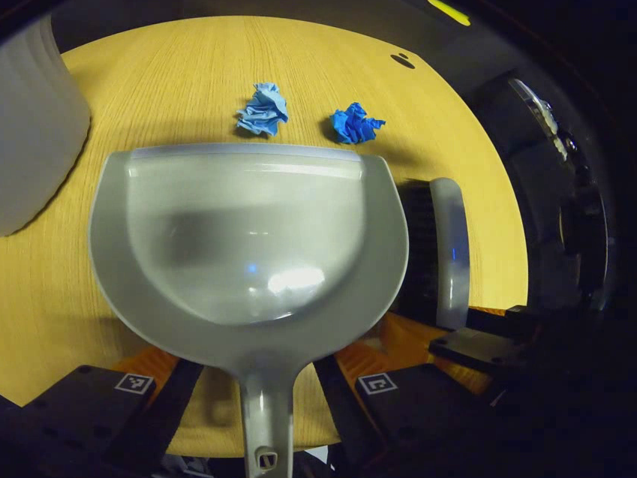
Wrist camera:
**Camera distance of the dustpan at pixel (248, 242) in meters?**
About 0.145 metres.

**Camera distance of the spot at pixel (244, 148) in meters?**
About 0.143 metres.

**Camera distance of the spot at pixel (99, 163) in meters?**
About 0.120 metres.

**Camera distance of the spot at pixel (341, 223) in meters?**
About 0.166 metres.

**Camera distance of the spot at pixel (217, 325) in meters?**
About 0.123 metres.

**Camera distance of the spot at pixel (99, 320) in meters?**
About 0.105 metres.

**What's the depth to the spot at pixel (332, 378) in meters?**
0.094 metres, roughly.

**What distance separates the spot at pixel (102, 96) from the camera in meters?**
Roughly 0.122 metres.

